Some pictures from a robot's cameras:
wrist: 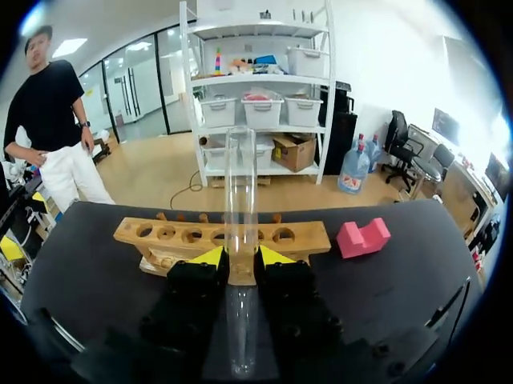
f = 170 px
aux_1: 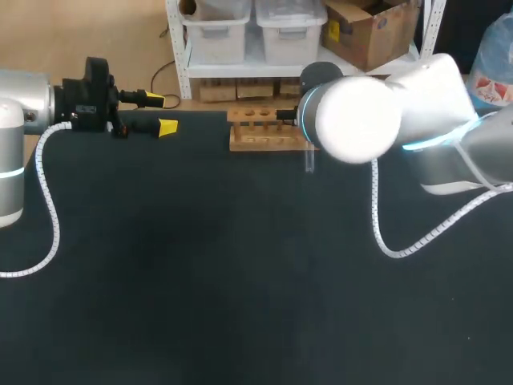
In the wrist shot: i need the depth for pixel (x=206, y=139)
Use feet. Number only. 4.4
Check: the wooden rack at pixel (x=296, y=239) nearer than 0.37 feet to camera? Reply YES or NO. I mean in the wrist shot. NO
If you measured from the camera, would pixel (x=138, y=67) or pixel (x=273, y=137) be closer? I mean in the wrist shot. pixel (x=273, y=137)
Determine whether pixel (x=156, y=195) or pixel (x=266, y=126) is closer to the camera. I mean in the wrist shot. pixel (x=266, y=126)
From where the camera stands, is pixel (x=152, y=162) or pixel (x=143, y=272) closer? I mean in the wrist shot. pixel (x=143, y=272)
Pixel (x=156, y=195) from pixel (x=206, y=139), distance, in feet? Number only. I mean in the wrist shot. 2.7
